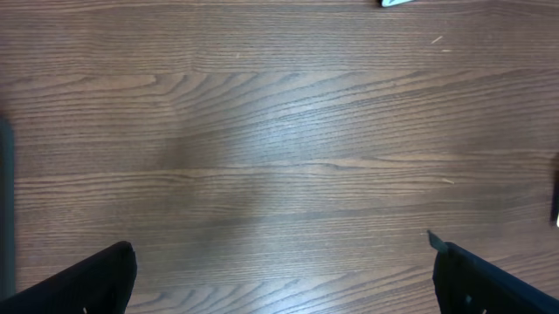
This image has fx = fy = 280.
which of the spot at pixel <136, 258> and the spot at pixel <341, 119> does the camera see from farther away The spot at pixel <341, 119>.
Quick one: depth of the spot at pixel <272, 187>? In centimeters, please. It's 38.7 cm away.
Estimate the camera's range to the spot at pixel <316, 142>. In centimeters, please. 39.2 cm from the camera.
